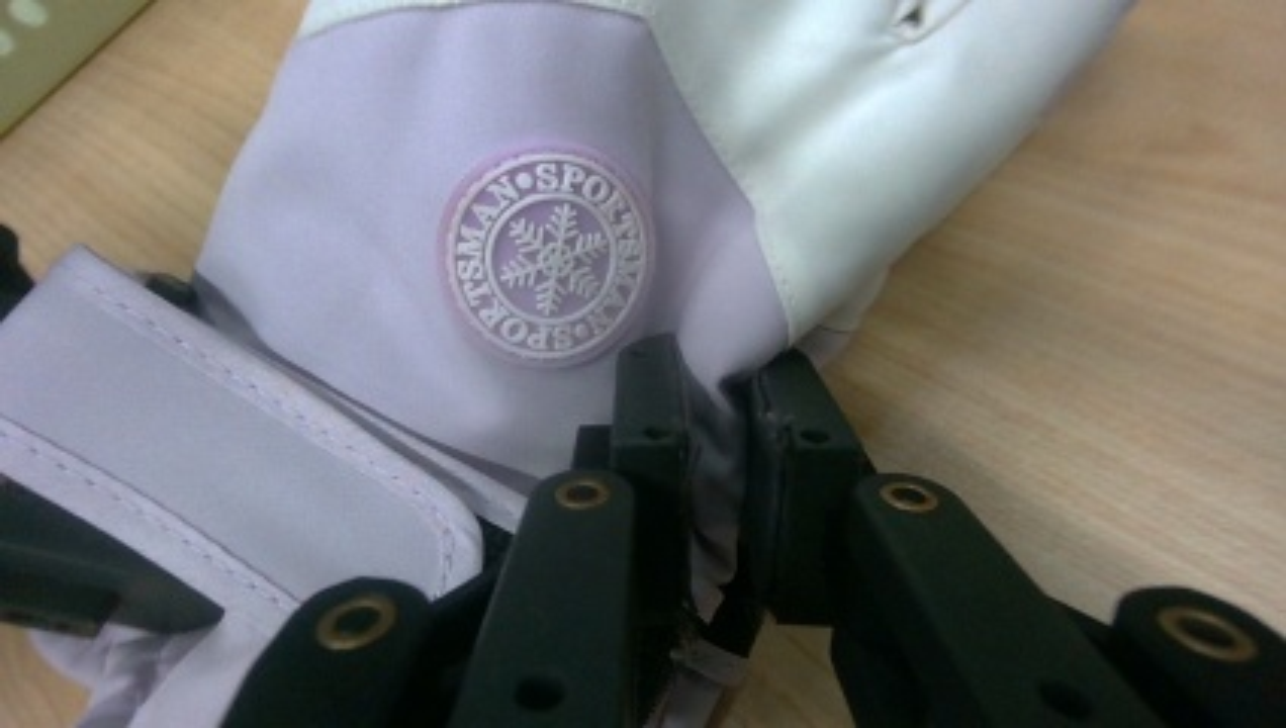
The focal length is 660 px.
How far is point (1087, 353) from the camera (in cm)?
12.4
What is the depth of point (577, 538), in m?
0.063
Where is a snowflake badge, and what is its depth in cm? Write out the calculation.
Location: (550, 256)
Endpoints: (547, 153), (547, 359)
Apparent size = 359 - 153 = 206 px
Real size ≈ 2.8 cm
Distance from the camera = focal length × real size / apparent size = 660 × 2.8 / 206 = 9.0 cm
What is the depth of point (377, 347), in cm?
9.5
